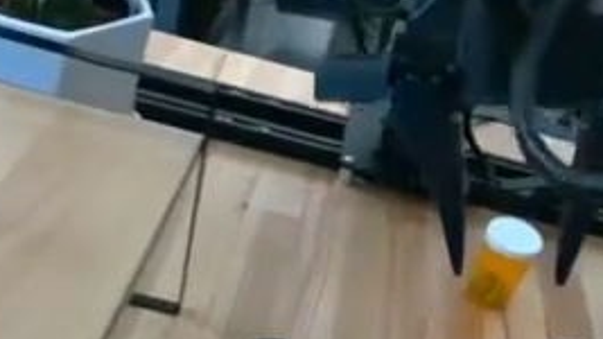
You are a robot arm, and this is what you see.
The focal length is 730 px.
So how far away from us is the spot at pixel x=563, y=25 in this picture? I need it in mm. about 293 millimetres
What distance is the spot at pixel x=330, y=274 from the camera at? I need it in mm. about 593 millimetres
Find the difference in distance from the camera, the spot at pixel x=296, y=7 versus the spot at pixel x=170, y=141. I need it in mm. about 2326 millimetres
1100 millimetres: is the spot at pixel x=574, y=310 farther than that from the camera? Answer yes or no. no
I'd like to know the distance between the spot at pixel x=172, y=202 and the spot at pixel x=170, y=141. I need it in mm. about 52 millimetres
Checking: how far is the spot at pixel x=172, y=202 from my camera right now? I need it in mm. about 396 millimetres
Would you say the spot at pixel x=299, y=30 sits under 4500 millimetres away from the camera? Answer yes or no. yes
From the spot at pixel x=299, y=30, how far is the spot at pixel x=574, y=310? I need it in mm. about 2274 millimetres
